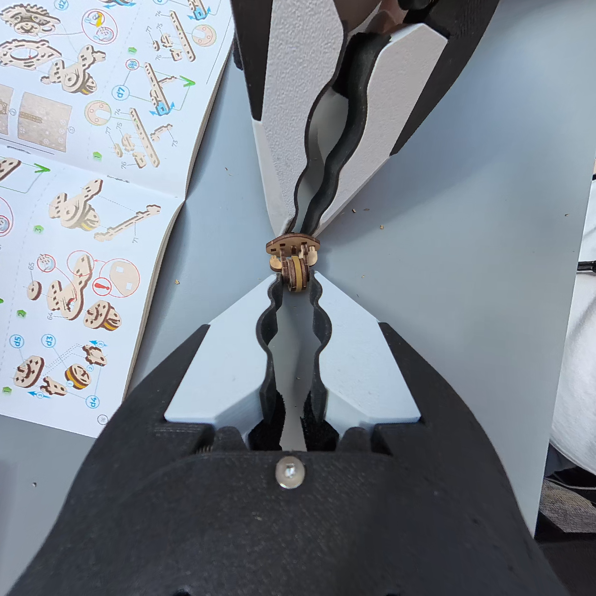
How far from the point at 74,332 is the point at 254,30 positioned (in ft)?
0.554

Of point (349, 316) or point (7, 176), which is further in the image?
point (7, 176)

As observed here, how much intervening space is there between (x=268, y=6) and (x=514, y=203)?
0.184 meters

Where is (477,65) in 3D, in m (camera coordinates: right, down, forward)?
(0.123, -0.159, 0.170)

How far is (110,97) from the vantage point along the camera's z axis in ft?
0.490

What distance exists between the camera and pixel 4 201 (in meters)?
0.139

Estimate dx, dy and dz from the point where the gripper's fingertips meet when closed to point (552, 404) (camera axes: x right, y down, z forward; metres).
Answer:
(0.172, 0.086, 0.016)

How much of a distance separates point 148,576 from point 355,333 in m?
0.074

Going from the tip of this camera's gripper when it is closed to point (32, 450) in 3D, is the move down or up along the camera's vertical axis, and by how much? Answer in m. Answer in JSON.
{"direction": "down", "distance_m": 0.105}

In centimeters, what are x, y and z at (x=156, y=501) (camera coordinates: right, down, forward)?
(-2.6, 3.8, 4.6)

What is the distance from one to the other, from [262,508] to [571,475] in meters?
0.628

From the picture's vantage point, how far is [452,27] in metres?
0.090

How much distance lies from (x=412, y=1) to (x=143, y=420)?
15.3cm

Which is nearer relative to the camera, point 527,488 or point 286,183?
point 286,183

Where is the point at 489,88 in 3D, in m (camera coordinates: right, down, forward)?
(0.131, -0.143, 0.171)

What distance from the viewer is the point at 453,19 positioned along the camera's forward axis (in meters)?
0.088

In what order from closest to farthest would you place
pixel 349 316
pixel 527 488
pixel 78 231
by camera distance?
pixel 349 316 → pixel 78 231 → pixel 527 488

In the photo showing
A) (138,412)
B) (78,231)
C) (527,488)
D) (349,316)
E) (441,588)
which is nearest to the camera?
(441,588)

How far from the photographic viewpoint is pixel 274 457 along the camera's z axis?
2.07 inches

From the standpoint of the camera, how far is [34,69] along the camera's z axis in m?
0.146

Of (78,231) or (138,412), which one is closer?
(138,412)

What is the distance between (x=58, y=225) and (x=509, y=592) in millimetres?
213

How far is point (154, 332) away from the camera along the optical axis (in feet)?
0.506

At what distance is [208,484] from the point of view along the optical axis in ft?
0.160

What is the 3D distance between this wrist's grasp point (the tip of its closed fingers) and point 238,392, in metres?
0.094

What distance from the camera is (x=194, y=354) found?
0.271 ft

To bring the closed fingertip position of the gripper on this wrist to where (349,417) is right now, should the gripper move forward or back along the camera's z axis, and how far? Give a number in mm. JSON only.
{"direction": "back", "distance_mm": 86}
